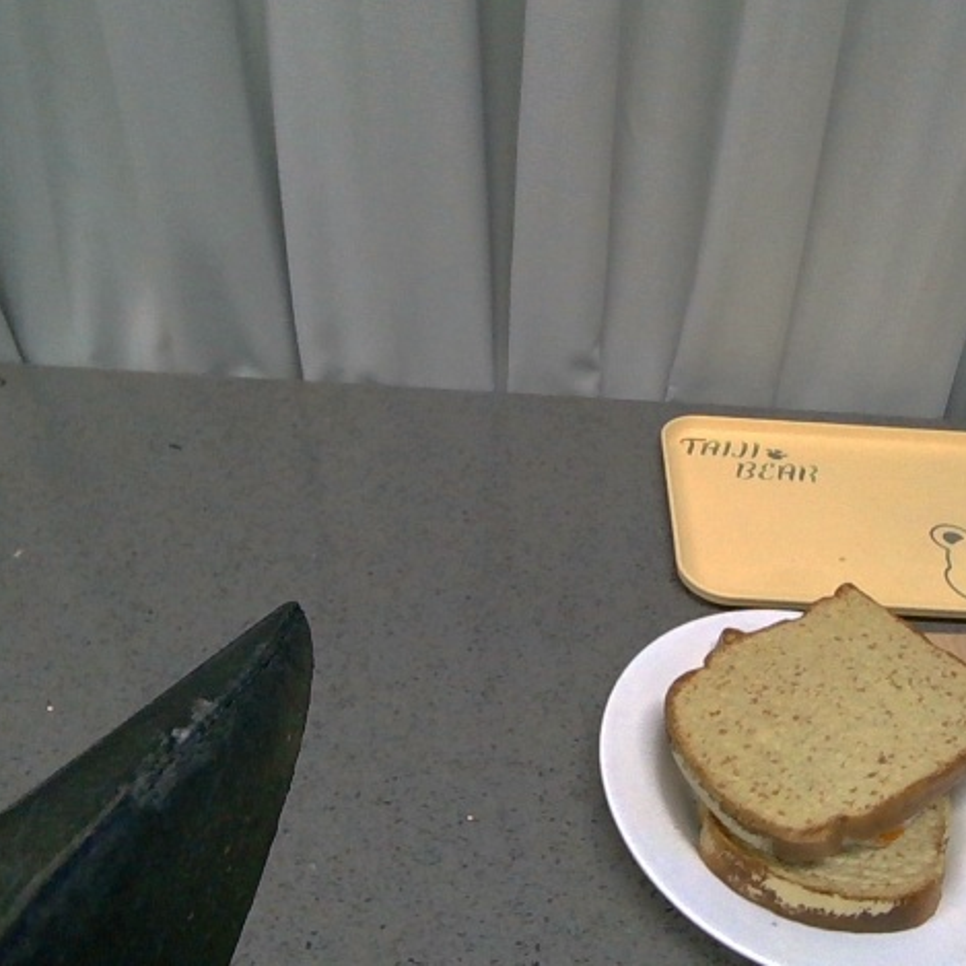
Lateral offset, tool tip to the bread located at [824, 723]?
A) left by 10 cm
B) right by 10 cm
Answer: B
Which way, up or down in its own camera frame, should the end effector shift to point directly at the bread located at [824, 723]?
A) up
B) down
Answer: B
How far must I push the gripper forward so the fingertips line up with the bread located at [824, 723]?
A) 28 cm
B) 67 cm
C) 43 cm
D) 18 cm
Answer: D
